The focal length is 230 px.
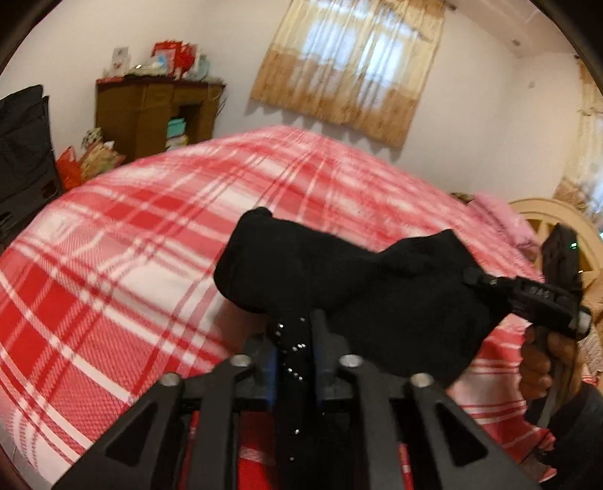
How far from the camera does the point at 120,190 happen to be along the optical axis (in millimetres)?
210

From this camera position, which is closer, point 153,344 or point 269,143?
point 153,344

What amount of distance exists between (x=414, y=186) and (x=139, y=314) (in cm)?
109.2

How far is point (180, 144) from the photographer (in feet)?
5.526

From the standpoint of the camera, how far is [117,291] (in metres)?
0.115

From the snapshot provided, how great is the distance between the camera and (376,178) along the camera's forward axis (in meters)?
0.739

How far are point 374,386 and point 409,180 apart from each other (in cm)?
121.9

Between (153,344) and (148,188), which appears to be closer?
(153,344)

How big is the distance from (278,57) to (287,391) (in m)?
2.421

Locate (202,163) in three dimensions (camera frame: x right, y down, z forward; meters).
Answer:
(-0.157, -0.133, 0.334)

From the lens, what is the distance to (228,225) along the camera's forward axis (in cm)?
22.8

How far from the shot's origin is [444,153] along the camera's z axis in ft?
6.307

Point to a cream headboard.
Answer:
(541, 206)

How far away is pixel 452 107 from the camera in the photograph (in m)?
1.656

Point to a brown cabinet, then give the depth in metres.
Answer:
(150, 112), 1.097 metres

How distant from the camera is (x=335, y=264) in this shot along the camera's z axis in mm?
159

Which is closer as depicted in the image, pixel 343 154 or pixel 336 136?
pixel 343 154

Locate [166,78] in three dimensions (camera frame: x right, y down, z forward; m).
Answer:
(-0.890, -1.148, 1.069)

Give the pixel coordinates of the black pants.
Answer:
(363, 286)

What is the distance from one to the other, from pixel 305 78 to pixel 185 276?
2242 millimetres
